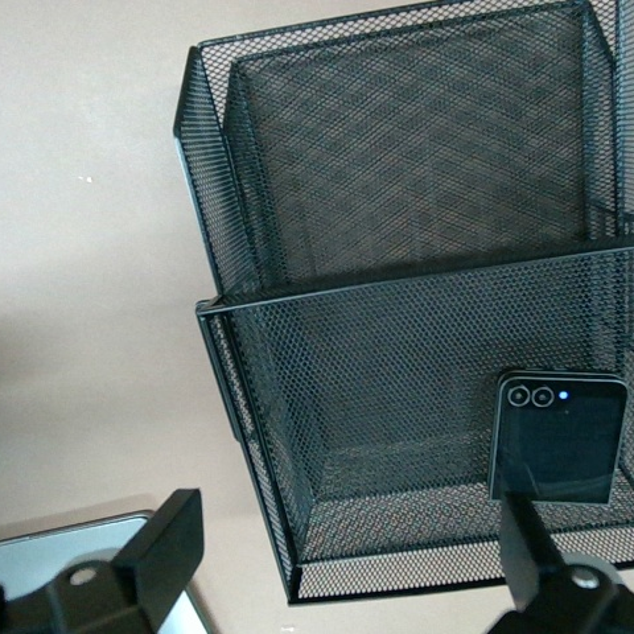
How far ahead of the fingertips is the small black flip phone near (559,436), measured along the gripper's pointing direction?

4.9 in.

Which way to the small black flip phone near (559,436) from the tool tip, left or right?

Right.

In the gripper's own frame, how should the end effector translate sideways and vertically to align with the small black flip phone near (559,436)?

4.3 in right, then 0.9 in down.

